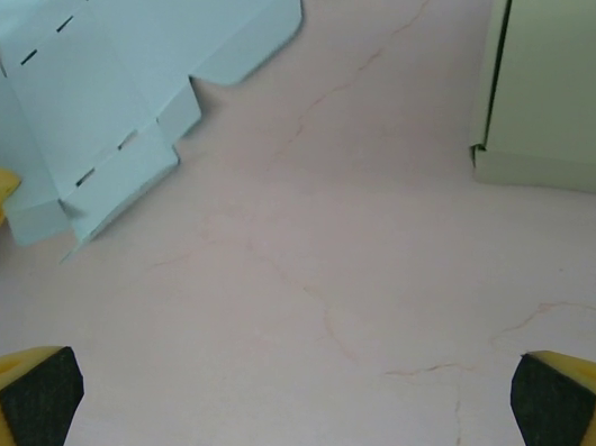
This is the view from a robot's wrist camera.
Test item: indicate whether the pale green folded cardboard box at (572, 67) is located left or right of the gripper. right
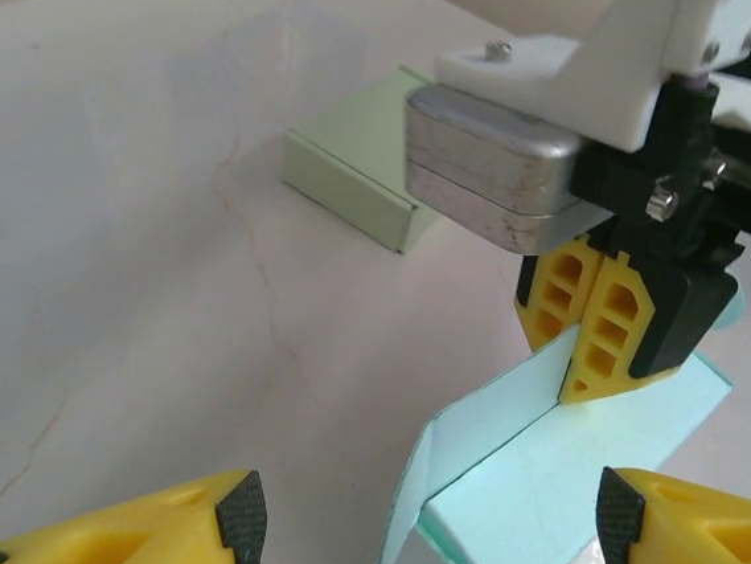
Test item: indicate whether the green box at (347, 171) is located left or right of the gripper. left
